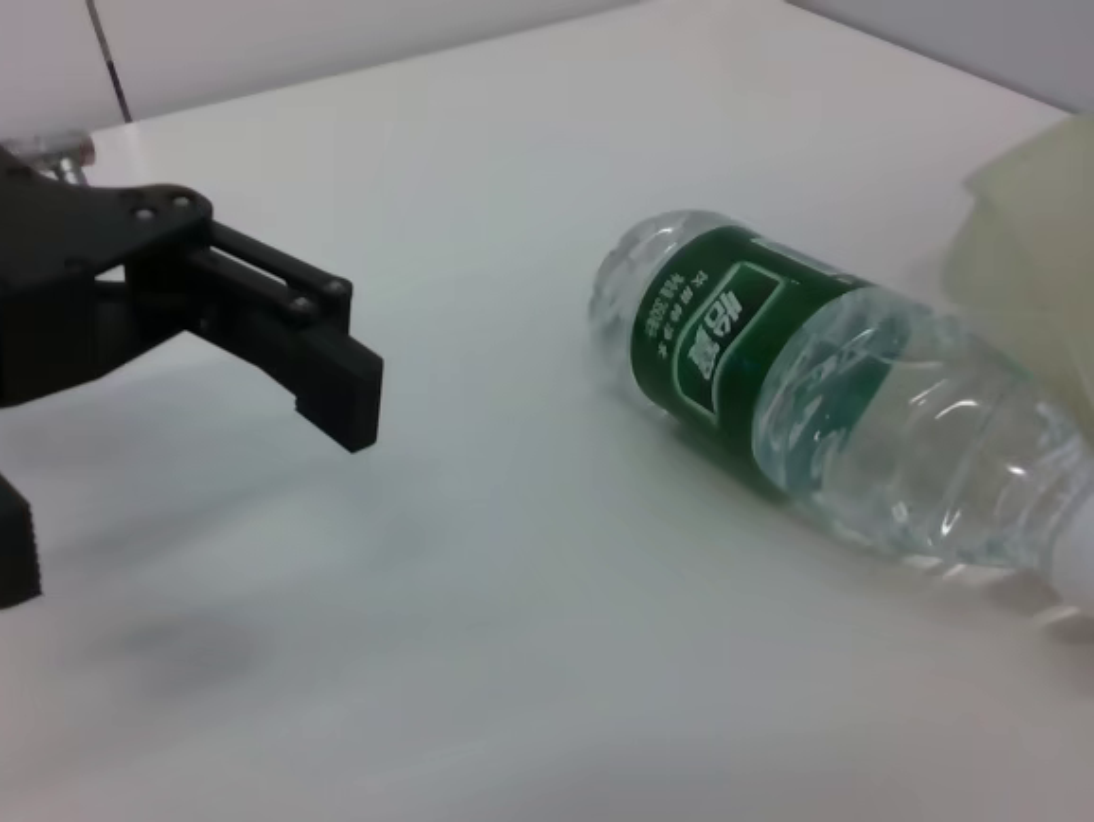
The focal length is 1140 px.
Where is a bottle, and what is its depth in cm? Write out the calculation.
Pixel: (901, 430)
Edge pixels: (811, 516), (906, 298)
Size in the image = sqrt((906 - 811)^2 + (516 - 298)^2) = 238 px
Actual size ≈ 6.1 cm
Depth = focal length * actual size / size in the image = 1140 * 6.1 / 238 = 29.2 cm
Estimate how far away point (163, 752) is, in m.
0.283
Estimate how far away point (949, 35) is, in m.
0.584
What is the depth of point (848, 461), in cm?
28.8
